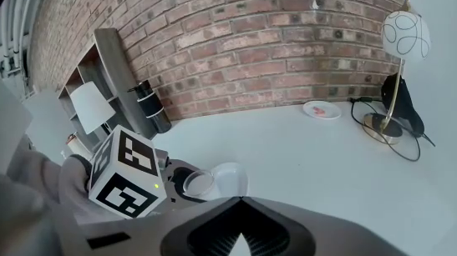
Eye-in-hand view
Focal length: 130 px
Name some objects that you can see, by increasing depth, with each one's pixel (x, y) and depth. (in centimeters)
white plate: [231, 178]; 29.2 cm
white plate: [317, 109]; 45.0 cm
black cylindrical bottle: [148, 101]; 45.5 cm

